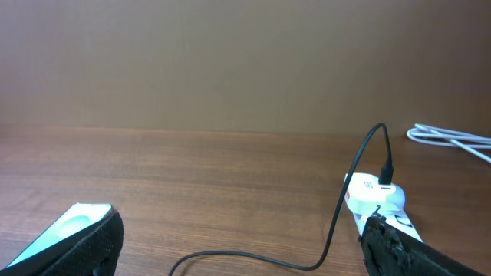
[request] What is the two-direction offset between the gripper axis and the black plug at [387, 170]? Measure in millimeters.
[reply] 189 millimeters right, 105 millimeters down
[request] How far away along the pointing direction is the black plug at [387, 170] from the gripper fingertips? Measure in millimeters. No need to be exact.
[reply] around 210 millimeters
